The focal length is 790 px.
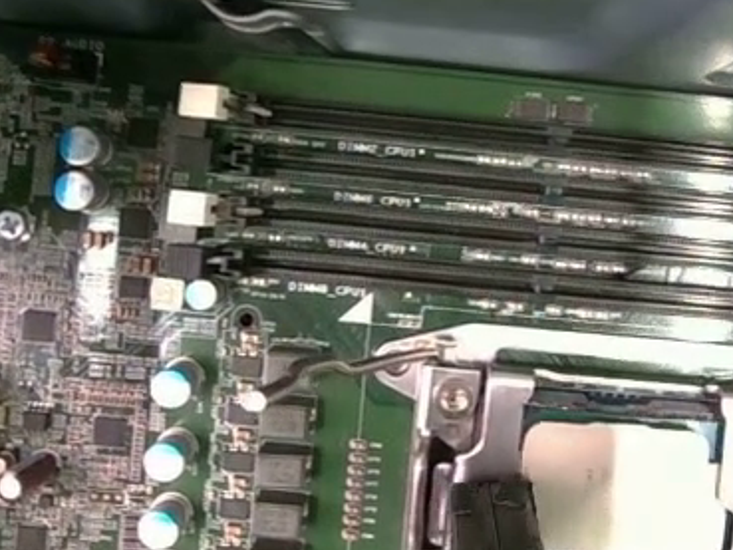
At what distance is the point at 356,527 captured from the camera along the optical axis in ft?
0.57

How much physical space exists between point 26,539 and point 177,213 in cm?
8.1

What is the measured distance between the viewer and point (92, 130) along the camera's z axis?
0.530ft

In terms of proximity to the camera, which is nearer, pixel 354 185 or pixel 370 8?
pixel 370 8

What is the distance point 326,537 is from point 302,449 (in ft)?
0.07

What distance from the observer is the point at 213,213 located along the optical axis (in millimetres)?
153

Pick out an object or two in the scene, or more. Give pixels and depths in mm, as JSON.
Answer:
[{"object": "cpu", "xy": [638, 489], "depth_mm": 162}]

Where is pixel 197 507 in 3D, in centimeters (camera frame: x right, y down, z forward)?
(-3.6, 4.9, 17.6)

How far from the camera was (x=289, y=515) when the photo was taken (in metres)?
0.17

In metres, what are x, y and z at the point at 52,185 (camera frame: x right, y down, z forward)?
(-0.065, -0.019, 0.170)

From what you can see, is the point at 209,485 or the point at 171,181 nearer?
the point at 171,181

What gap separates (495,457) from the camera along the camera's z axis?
162 millimetres

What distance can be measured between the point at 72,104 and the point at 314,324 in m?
0.07

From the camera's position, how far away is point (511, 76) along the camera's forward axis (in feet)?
0.53

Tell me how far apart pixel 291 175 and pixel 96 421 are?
0.218ft

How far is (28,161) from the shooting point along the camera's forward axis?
171 millimetres

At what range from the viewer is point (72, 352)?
175 mm
